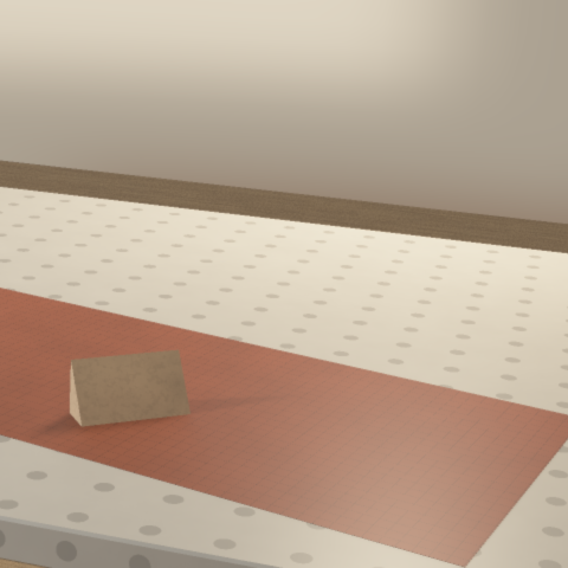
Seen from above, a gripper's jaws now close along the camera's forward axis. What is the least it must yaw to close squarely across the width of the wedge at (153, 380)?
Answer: 27°
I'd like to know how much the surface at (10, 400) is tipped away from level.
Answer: 0°
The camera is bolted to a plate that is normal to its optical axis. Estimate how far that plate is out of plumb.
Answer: 16°
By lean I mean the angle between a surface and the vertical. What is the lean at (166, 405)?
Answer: 34°
